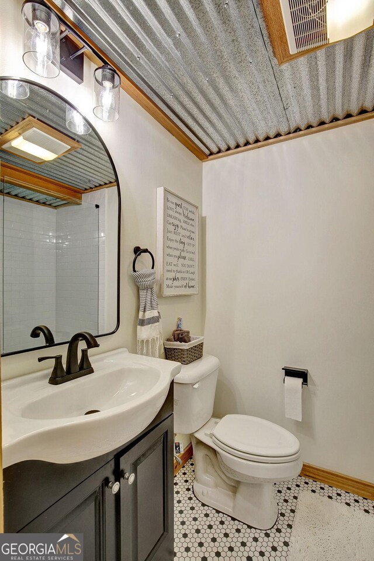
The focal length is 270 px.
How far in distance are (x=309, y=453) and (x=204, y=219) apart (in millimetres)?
1818

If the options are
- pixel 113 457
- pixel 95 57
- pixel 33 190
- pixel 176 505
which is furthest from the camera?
pixel 176 505

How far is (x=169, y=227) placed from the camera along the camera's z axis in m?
1.73

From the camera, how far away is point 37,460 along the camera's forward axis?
0.65 m

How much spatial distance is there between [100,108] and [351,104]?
4.68 ft

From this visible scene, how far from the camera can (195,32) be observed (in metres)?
1.14

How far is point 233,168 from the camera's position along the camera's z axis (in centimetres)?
209

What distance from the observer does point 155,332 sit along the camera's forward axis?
4.72 ft

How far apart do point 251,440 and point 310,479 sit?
0.69 metres

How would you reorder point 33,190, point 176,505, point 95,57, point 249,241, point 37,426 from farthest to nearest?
point 249,241, point 176,505, point 95,57, point 33,190, point 37,426

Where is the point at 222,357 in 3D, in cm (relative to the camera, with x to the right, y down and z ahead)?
(27, 59, 211)

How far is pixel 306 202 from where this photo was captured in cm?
184

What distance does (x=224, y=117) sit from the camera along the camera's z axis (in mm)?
1702

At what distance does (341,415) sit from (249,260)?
116 centimetres

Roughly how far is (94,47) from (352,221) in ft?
5.46

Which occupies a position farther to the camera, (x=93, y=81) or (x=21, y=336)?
(x=93, y=81)

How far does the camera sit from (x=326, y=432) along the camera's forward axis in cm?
176

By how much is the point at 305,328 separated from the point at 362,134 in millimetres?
1268

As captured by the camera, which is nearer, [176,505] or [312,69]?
[312,69]

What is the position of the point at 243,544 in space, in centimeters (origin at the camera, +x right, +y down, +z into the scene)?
(29, 133, 137)

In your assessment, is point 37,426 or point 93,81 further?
point 93,81

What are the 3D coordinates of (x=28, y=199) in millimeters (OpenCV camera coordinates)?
(-564, -289, 971)

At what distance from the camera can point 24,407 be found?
783mm
